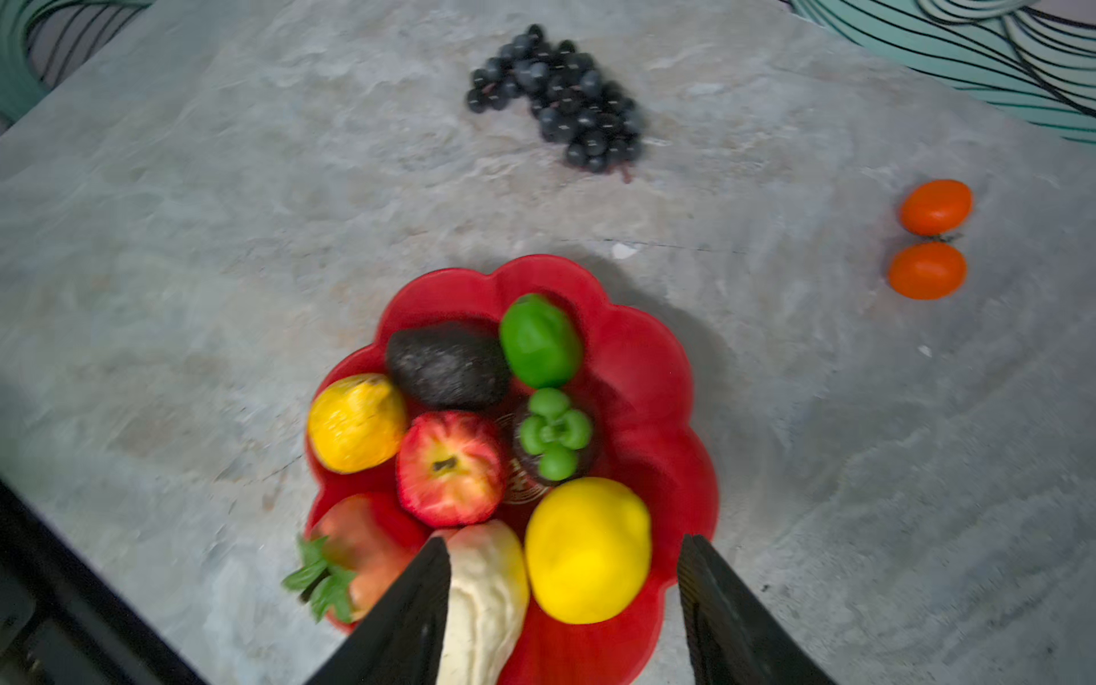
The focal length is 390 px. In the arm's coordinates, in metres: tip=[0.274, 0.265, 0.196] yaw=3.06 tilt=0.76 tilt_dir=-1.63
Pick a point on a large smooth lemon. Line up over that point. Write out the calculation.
Large smooth lemon: pixel (588, 534)
Where the gripper would land: (562, 503)
Offset right in the picture ≈ 0.013 m
Offset up in the picture ≈ -0.013 m
Picture right, in the arm's axes = (cos(yaw), sin(yaw)) = (cos(3.06), sin(3.06)) = (-0.997, 0.082)
Picture up, in the arm's axes = (-sin(yaw), cos(yaw)) = (-0.082, -0.997)
Move = offset right × picture right + offset up × picture up = 0.013 × (-0.997, 0.082) + (-0.013) × (-0.082, -0.997) = (-0.012, 0.014) m
New position = tip + move = (0.274, 0.265) + (-0.012, 0.014) = (0.262, 0.279) m
Distance to move = √((-0.012)² + 0.014²) = 0.018 m
Lined up before the move (within 0.02 m)? 0.018 < 0.02, so yes
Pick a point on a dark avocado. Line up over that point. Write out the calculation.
Dark avocado: pixel (447, 362)
Where the gripper would land: (562, 503)
Offset right in the picture ≈ -0.071 m
Offset up in the picture ≈ 0.076 m
Picture right, in the arm's axes = (cos(yaw), sin(yaw)) = (cos(3.06), sin(3.06)) = (-0.997, 0.082)
Picture up, in the arm's axes = (-sin(yaw), cos(yaw)) = (-0.082, -0.997)
Move = offset right × picture right + offset up × picture up = -0.071 × (-0.997, 0.082) + 0.076 × (-0.082, -0.997) = (0.065, -0.082) m
New position = tip + move = (0.274, 0.265) + (0.065, -0.082) = (0.339, 0.183) m
Distance to move = √(0.065² + (-0.082)²) = 0.105 m
Lined up before the move (within 0.02 m)? 0.105 ≥ 0.02, so no
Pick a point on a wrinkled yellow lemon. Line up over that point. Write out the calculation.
Wrinkled yellow lemon: pixel (359, 412)
Where the gripper would land: (562, 503)
Offset right in the picture ≈ -0.113 m
Offset up in the picture ≈ 0.045 m
Picture right, in the arm's axes = (cos(yaw), sin(yaw)) = (cos(3.06), sin(3.06)) = (-0.997, 0.082)
Picture up, in the arm's axes = (-sin(yaw), cos(yaw)) = (-0.082, -0.997)
Move = offset right × picture right + offset up × picture up = -0.113 × (-0.997, 0.082) + 0.045 × (-0.082, -0.997) = (0.109, -0.054) m
New position = tip + move = (0.274, 0.265) + (0.109, -0.054) = (0.383, 0.211) m
Distance to move = √(0.109² + (-0.054)²) = 0.122 m
Lined up before the move (within 0.02 m)? 0.122 ≥ 0.02, so no
